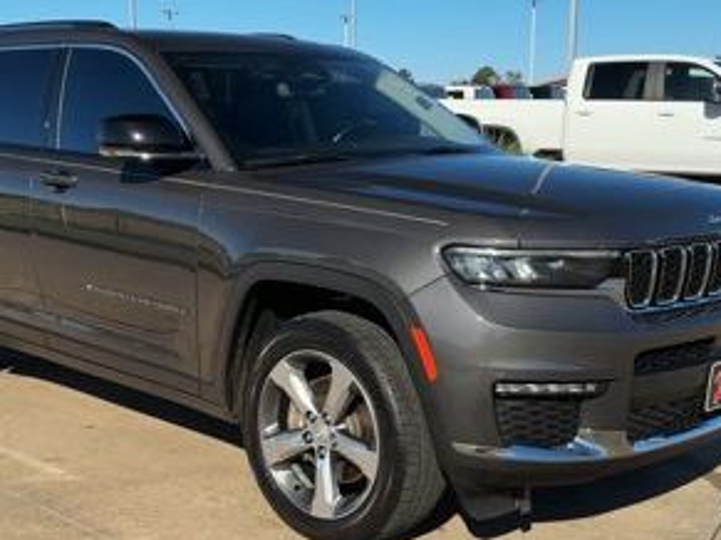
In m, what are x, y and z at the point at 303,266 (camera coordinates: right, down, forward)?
(-0.20, -0.01, 3.64)

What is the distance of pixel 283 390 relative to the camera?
12.3 ft

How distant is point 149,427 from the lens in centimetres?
500

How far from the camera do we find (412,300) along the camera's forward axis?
11.0 feet

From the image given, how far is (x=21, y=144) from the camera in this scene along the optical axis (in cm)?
492

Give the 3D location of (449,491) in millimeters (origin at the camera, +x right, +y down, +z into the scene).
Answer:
(345, 863, 4164)

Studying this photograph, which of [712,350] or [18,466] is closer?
[712,350]

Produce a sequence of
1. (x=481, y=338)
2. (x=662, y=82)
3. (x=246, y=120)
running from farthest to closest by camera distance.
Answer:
1. (x=662, y=82)
2. (x=246, y=120)
3. (x=481, y=338)

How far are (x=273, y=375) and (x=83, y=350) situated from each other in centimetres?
120

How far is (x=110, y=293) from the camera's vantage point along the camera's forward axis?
4.37 metres

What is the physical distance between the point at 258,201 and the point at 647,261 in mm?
1341

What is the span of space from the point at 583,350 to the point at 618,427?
11.0 inches

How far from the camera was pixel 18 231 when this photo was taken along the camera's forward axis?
4806 mm

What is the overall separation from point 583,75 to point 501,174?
12.0m

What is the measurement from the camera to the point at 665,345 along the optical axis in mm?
3414

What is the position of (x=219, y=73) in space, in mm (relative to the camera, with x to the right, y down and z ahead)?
(-595, -825, 4515)

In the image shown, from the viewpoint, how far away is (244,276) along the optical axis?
3.82m

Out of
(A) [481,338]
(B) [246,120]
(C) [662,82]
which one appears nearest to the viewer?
(A) [481,338]

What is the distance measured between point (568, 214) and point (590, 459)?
757 mm

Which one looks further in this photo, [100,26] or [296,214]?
[100,26]

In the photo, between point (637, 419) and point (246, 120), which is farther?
point (246, 120)

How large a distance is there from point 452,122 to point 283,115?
39.8 inches

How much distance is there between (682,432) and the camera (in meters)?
3.57
